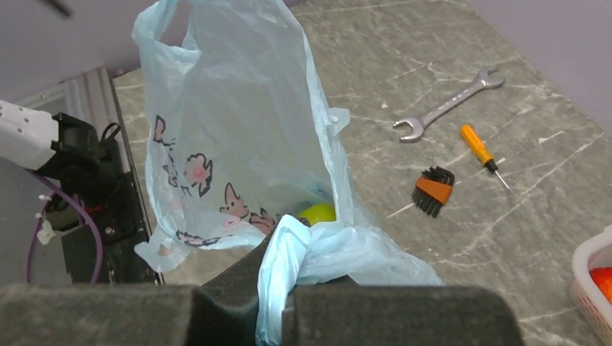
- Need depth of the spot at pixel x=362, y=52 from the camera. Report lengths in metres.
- 0.70 m
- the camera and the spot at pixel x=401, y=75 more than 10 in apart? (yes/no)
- Yes
